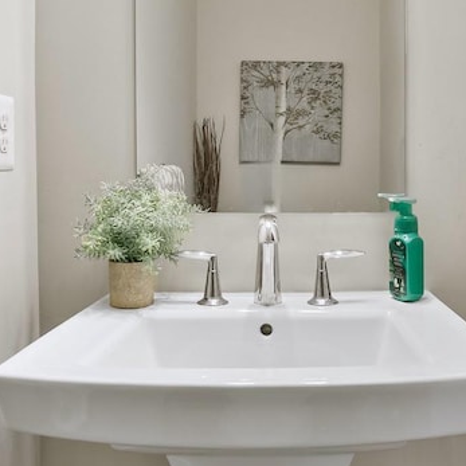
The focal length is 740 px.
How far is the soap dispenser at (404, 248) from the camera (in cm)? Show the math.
Edges: (399, 194), (409, 302)
Actual span ~ 19.0 cm
Span in the image = sqrt((409 - 399)**2 + (302 - 194)**2) = 108 px
Depth = focal length * actual span / span in the image = 740 * 19.0 / 108 = 130.2 cm
